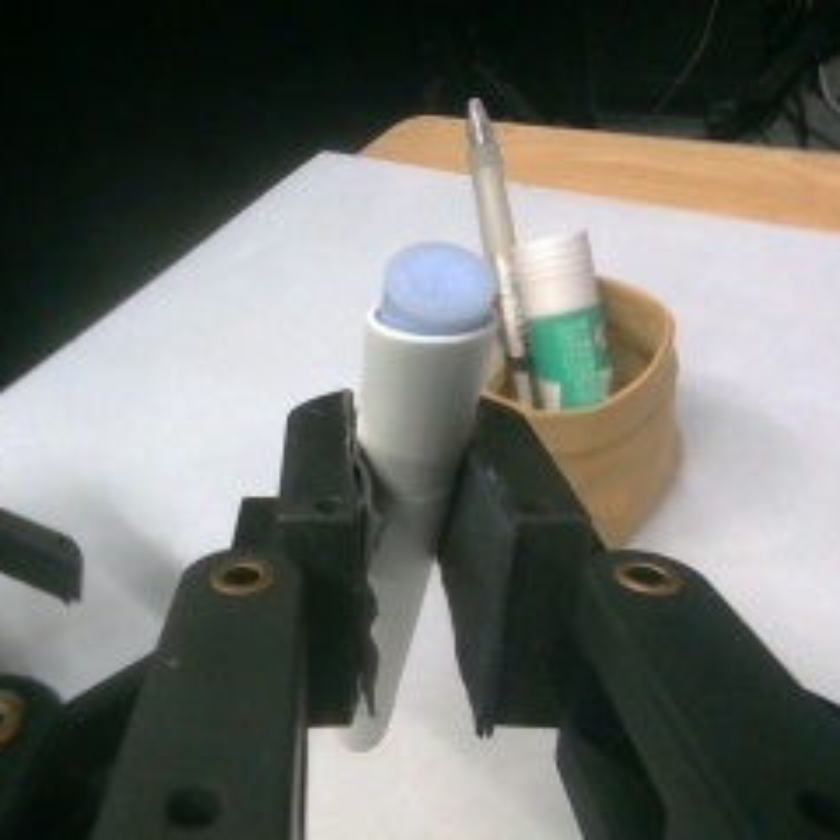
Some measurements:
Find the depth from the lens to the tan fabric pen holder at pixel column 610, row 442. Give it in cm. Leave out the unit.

23.7

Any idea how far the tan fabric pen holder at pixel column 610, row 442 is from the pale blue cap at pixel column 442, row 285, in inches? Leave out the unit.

6.9

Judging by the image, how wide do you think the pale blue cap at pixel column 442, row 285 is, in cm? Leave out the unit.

1.1

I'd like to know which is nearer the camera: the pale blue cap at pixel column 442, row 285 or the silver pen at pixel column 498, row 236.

pale blue cap

